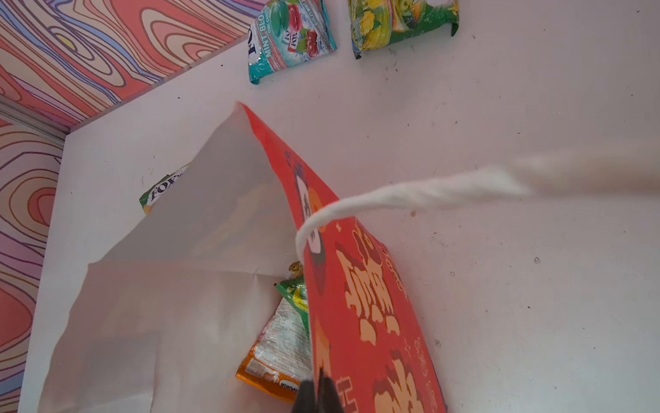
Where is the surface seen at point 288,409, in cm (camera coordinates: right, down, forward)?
(-3.7, 16.8, 24.8)

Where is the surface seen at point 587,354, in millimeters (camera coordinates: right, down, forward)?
(228, 125, 269)

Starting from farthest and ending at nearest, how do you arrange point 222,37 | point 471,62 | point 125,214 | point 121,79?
point 121,79, point 222,37, point 125,214, point 471,62

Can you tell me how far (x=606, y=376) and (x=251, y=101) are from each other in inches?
21.51

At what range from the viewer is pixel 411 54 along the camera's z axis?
426mm

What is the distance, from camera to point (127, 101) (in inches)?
27.05

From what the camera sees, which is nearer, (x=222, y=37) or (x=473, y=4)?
(x=473, y=4)

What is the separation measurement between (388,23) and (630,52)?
25.6 centimetres

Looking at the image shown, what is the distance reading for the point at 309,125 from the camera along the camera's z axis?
454 millimetres

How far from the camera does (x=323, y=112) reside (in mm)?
451

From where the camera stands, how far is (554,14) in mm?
372

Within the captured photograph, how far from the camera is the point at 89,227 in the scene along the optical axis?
1.917 ft

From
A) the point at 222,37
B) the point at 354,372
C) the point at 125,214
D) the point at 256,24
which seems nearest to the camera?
the point at 354,372

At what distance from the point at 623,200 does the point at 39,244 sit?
105.1 centimetres

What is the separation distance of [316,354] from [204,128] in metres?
0.54

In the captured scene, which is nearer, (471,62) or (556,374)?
(556,374)

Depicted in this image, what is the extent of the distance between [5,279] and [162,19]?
622 mm

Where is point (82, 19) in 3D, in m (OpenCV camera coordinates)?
(-0.459, -0.323, 0.537)

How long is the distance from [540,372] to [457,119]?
264mm

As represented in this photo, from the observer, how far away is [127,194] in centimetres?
56.7

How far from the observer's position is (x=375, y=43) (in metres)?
0.42

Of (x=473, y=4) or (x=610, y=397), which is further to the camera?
(x=473, y=4)

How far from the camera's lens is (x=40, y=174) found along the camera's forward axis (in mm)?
699
